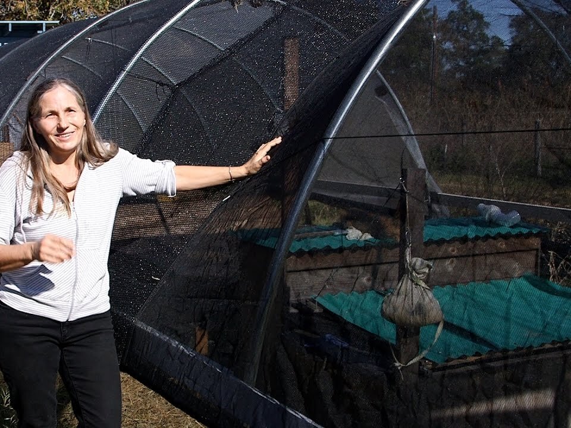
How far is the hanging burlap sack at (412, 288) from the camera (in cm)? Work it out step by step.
Opposite edges: (412, 257), (411, 327)
Actual size: about 19.1 cm
Size in the image = sqrt((412 - 411)^2 + (327 - 257)^2) = 70 px
Focal length: about 780 px
Distance = focal length * actual size / size in the image = 780 * 19.1 / 70 = 212.8 cm
